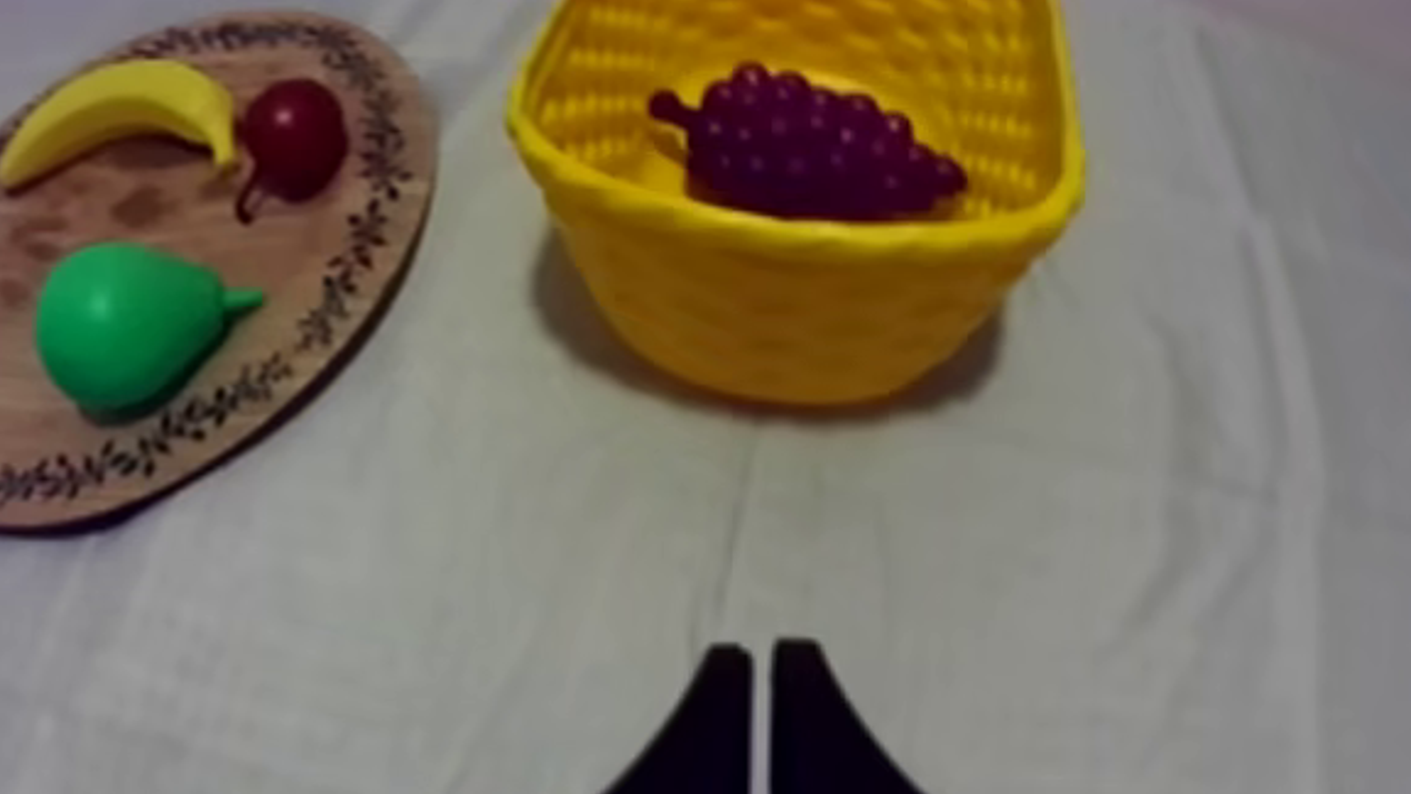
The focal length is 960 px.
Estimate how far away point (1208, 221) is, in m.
0.43
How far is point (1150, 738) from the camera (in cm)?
29.6
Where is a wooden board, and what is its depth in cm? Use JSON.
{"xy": [47, 471], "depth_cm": 27.8}
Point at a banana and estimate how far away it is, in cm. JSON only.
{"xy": [145, 96], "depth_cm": 35.0}
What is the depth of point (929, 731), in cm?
28.9
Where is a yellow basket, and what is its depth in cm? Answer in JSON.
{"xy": [802, 314], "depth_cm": 28.0}
